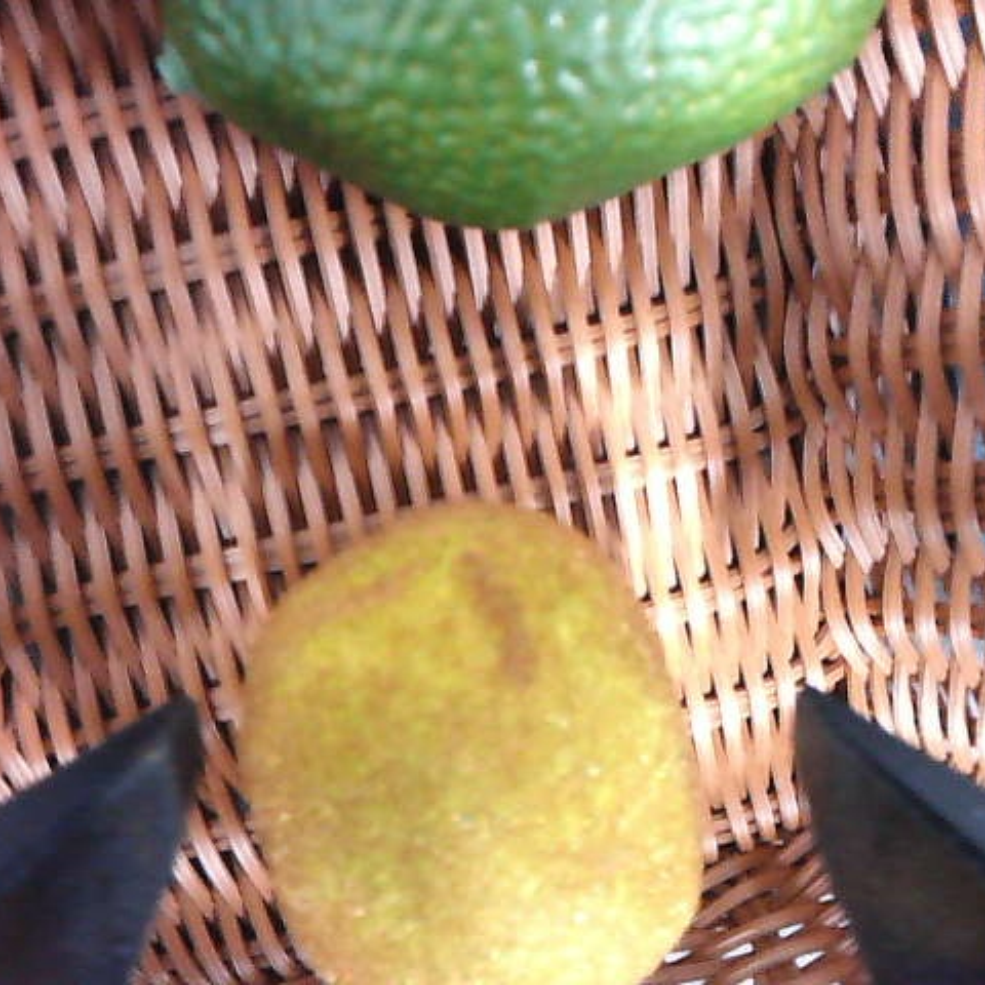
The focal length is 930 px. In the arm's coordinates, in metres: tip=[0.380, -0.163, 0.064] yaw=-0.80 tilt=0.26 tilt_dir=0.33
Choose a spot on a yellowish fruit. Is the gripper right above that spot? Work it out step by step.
Yellowish fruit: at (468, 754)
Spot straight below the gripper: (507, 717)
Error right in the image ≈ -0.006 m
Error up in the image ≈ 0.003 m
Image right, in the arm's axes = (cos(yaw), sin(yaw)) = (cos(-0.80), sin(-0.80)) = (0.697, -0.717)
Image up, in the arm's axes = (-sin(yaw), cos(yaw)) = (0.717, 0.697)
Move = error right × image right + error up × image up = -0.006 × (0.697, -0.717) + 0.003 × (0.717, 0.697) = (-0.002, 0.006) m
Target = tip + move = (0.380, -0.163) + (-0.002, 0.006) = (0.378, -0.157) m
Length of the move = √((-0.002)² + 0.006²) = 0.006 m
Lined up (within 0.02 m)? 0.006 < 0.02, so yes
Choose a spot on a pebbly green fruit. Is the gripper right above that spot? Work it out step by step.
Pebbly green fruit: at (516, 93)
Spot straight below the gripper: (507, 717)
Error right in the image ≈ -0.001 m
Error up in the image ≈ 0.072 m
Image right, in the arm's axes = (cos(yaw), sin(yaw)) = (cos(-0.80), sin(-0.80)) = (0.697, -0.717)
Image up, in the arm's axes = (-sin(yaw), cos(yaw)) = (0.717, 0.697)
Move = error right × image right + error up × image up = -0.001 × (0.697, -0.717) + 0.072 × (0.717, 0.697) = (0.051, 0.051) m
Target = tip + move = (0.380, -0.163) + (0.051, 0.051) = (0.431, -0.112) m
Length of the move = √(0.051² + 0.051²) = 0.072 m
Lined up (within 0.02 m)? 0.072 ≥ 0.02, so no
